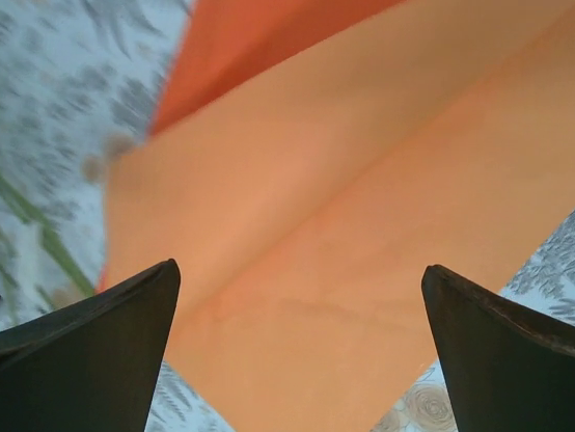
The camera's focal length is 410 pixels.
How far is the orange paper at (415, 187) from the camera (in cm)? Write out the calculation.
True span ≈ 19.4 cm
Opposite edges: (281, 63), (511, 275)
Span in pixels = sqrt((511 - 281)^2 + (275 - 63)^2) = 313 px
Depth = focal length * true span / span in pixels = 410 * 19.4 / 313 = 25.4 cm
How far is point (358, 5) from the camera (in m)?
0.240
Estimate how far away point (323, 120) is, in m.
0.258
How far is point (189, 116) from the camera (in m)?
0.310
